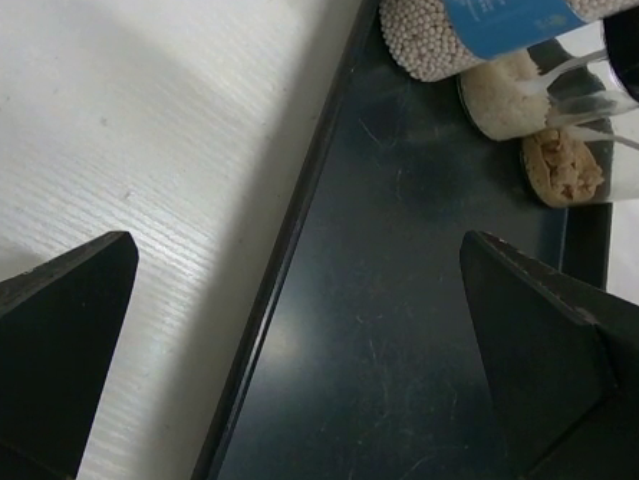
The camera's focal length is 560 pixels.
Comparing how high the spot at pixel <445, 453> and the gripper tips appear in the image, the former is lower.
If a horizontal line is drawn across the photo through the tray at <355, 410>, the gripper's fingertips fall above it.
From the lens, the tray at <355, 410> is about 236 mm away.
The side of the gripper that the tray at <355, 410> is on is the right.
